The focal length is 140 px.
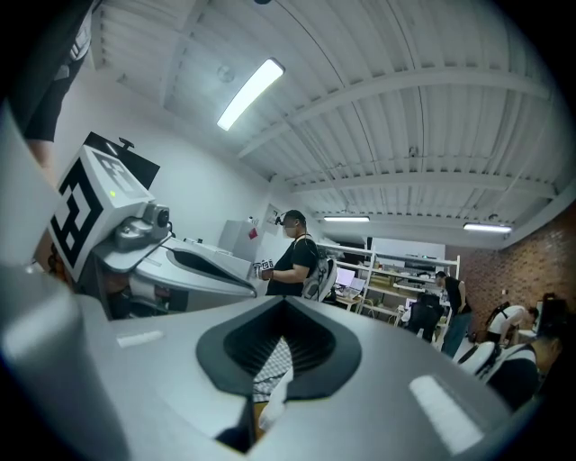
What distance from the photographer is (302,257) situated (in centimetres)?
167.7
